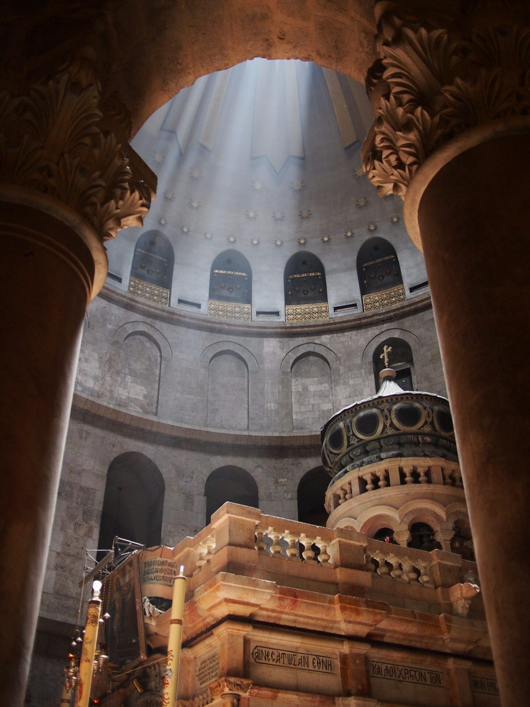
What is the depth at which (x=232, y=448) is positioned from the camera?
23.3 meters

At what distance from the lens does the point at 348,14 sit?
316 inches

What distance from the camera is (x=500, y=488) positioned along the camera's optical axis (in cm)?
454

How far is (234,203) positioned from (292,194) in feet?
7.29

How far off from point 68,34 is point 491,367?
497 cm

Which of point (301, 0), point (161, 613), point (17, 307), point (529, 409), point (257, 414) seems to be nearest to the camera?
point (529, 409)

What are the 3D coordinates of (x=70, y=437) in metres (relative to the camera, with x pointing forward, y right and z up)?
(20.61, -5.39, -2.33)

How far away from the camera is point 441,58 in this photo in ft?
21.1

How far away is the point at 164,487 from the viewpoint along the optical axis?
2167 centimetres

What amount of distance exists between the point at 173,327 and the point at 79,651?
1499cm

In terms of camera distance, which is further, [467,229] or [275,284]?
[275,284]

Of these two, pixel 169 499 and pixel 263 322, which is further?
pixel 263 322

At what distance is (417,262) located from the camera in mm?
25906

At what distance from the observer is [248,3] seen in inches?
329

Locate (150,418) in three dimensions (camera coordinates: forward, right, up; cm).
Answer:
(2216, -341, -195)

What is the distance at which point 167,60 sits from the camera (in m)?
8.18

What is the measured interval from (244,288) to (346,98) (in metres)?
7.81

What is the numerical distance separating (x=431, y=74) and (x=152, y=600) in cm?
838

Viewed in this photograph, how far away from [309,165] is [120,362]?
1066cm

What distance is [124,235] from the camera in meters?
25.4

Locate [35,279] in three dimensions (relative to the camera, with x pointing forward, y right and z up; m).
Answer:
(5.66, -1.75, 0.56)

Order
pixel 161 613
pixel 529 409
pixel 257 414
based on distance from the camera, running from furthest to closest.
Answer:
pixel 257 414, pixel 161 613, pixel 529 409

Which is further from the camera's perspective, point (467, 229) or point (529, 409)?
point (467, 229)
